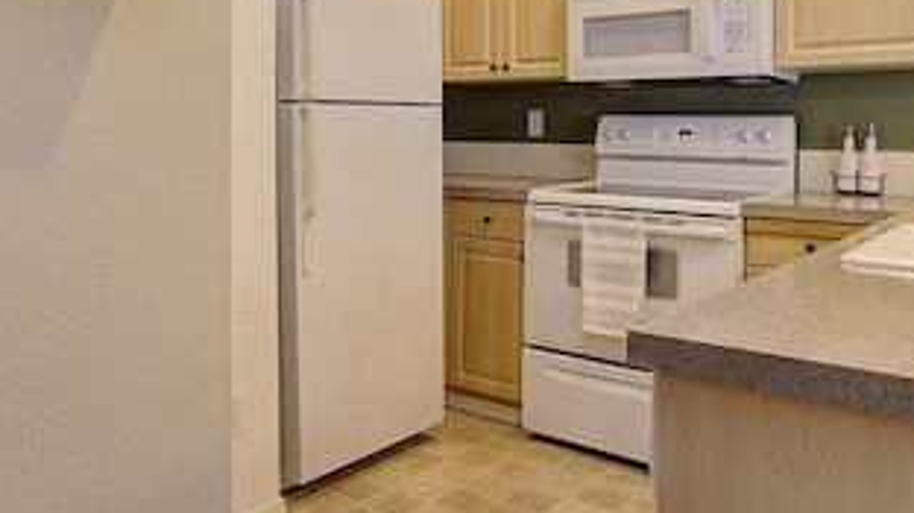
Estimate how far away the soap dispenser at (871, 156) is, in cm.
277.1
